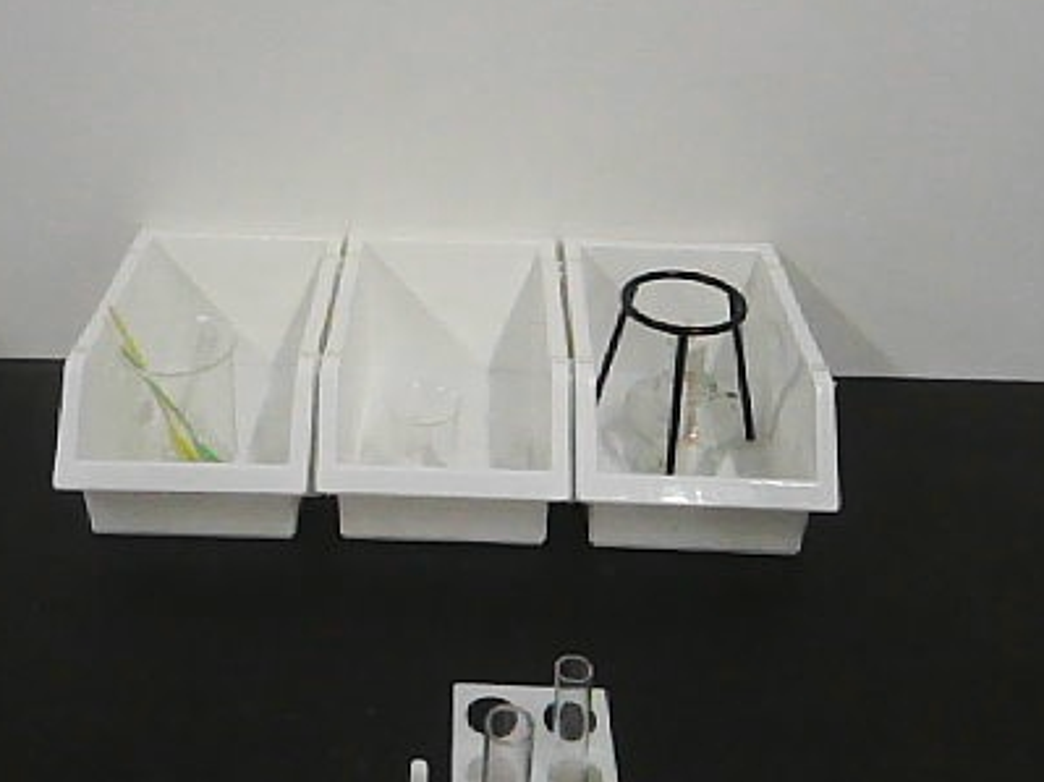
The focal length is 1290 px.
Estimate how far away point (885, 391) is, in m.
1.00
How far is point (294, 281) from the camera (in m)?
0.96
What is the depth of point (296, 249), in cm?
95.9
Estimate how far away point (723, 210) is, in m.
0.94
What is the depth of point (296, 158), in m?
0.94
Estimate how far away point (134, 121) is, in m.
0.93
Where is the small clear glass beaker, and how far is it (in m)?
(425, 414), 0.928 m
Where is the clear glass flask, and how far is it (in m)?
(710, 440), 0.888 m
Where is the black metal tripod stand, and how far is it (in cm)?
(715, 323), 95.2 cm
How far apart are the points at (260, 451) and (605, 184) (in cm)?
31.2
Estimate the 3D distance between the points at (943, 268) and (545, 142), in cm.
31.6
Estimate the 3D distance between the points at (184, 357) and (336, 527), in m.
0.23
